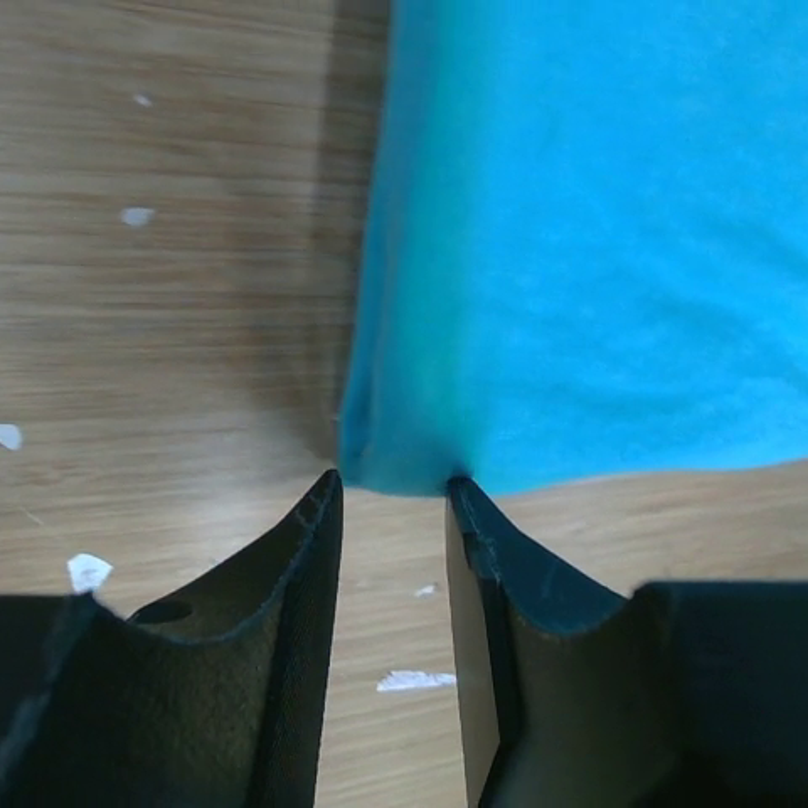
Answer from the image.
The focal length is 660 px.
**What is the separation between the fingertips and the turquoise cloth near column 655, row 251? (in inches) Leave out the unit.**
2.9

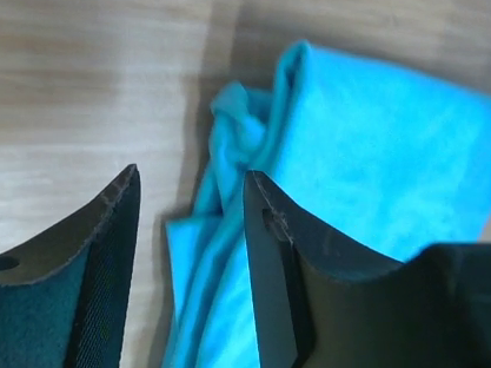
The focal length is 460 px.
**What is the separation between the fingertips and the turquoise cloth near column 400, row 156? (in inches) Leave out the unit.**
5.7

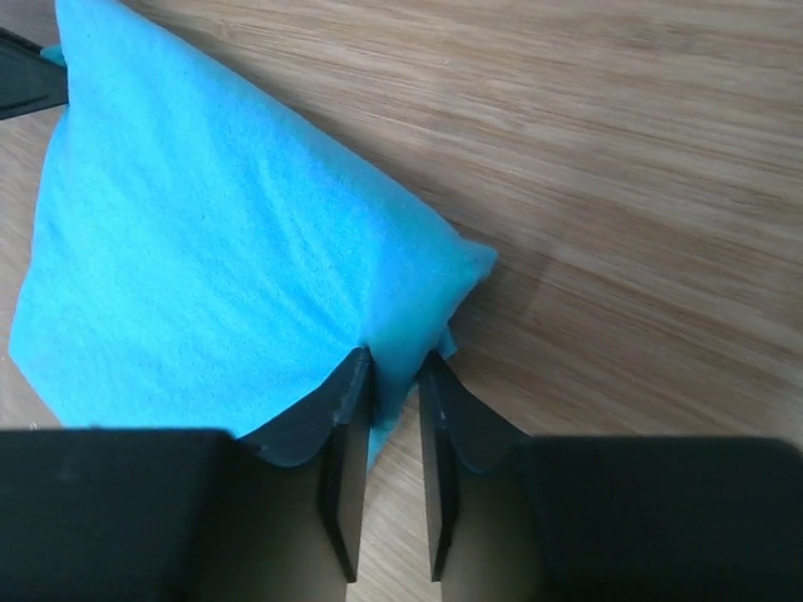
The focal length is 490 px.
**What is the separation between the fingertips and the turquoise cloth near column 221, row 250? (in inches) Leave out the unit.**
3.1

